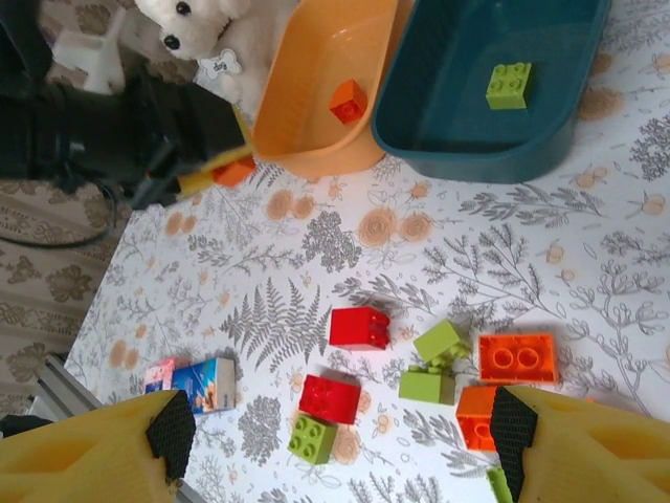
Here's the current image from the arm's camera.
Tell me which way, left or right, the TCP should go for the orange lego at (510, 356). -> right
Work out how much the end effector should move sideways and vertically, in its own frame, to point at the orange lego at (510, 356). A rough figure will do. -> right: 5 inches / down: 4 inches
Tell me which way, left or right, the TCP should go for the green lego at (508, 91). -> right
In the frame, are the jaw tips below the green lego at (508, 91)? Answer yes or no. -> yes
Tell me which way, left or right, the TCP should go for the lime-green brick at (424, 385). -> right
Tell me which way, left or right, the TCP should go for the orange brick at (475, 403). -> right
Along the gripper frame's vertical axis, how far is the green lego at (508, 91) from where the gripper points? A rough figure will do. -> up: 2 inches
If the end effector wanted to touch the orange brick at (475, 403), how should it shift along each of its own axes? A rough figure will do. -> right: 4 inches / down: 5 inches / forward: 5 inches
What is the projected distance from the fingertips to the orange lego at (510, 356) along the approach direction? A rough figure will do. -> about 6 inches
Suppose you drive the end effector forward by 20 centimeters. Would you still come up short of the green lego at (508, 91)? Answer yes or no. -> yes
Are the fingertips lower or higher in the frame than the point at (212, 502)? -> higher
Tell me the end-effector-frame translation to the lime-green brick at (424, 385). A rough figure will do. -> right: 2 inches / down: 5 inches / forward: 6 inches
